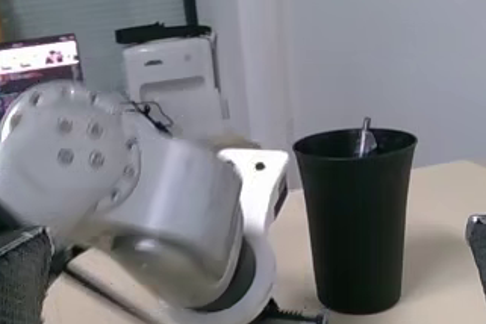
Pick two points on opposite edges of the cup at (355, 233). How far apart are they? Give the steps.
Physical span ≈ 13.6 cm
Edge pixels: (355, 129), (355, 314)
Span in pixels = 314 - 129 = 185 px
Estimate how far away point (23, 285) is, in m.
0.089
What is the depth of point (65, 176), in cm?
23.2
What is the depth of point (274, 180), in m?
0.346
